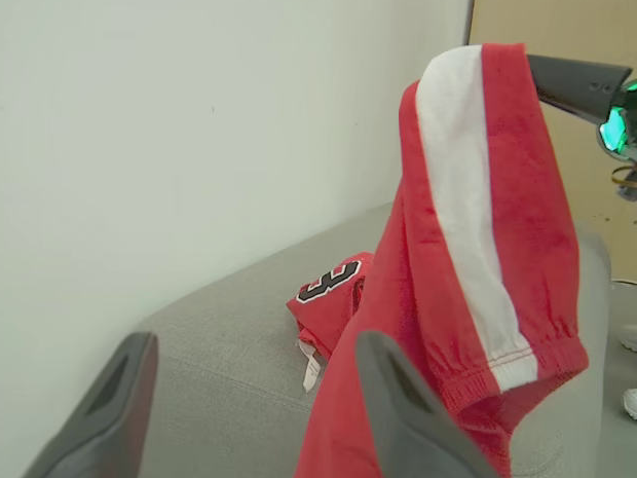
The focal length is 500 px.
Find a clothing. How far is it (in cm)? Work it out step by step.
Location: (470, 291)
Edges: (368, 274), (578, 334)
Apparent span = √((578 − 368)² + (334 − 274)²) = 218 px
Physical span ≈ 11.2 cm
Depth = focal length × physical span / apparent span = 500 × 11.2 / 218 = 25.7 cm
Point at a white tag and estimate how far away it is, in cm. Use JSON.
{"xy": [305, 347], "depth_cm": 53.2}
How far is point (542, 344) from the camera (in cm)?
25.4
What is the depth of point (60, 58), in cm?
53.8
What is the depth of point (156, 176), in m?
0.700
